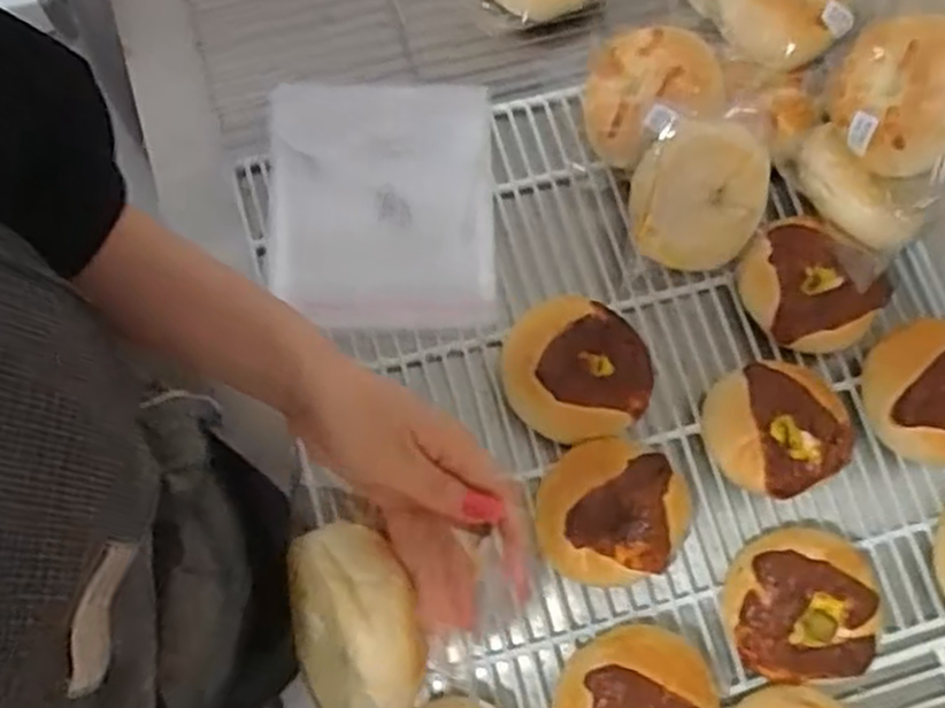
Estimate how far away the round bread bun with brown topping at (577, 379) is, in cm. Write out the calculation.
Opposite edges: (499, 371), (654, 371)
True size ≈ 11.8 cm
Size in the image = 654 − 499 = 155 px
Focal length ≈ 890 px
Depth = focal length × true size / size in the image = 890 × 11.8 / 155 = 67.8 cm
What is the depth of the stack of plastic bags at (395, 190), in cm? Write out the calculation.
Opposite edges: (381, 86), (381, 329)
True size ≈ 19.8 cm
Size in the image = 329 − 86 = 243 px
Depth = focal length × true size / size in the image = 890 × 19.8 / 243 = 72.5 cm
